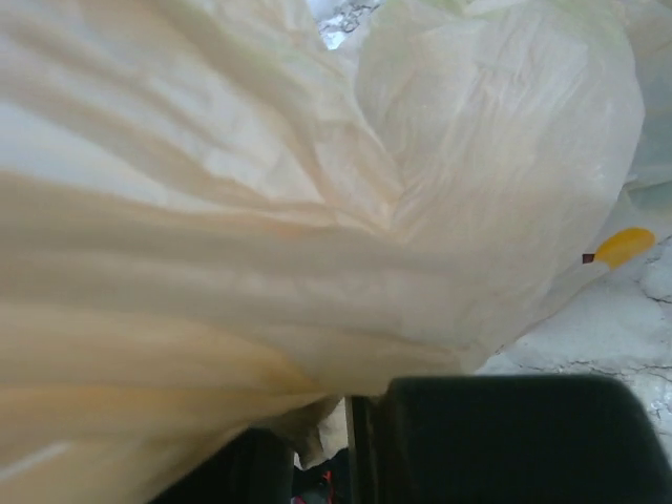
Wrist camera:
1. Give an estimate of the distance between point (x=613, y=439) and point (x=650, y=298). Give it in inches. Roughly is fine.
10 in
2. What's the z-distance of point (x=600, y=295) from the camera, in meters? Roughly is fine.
0.24 m
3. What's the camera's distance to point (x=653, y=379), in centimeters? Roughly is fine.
22 cm
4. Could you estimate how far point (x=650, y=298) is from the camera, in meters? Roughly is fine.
0.22 m
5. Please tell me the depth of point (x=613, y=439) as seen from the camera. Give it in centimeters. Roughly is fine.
3 cm
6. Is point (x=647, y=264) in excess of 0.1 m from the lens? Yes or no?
Yes
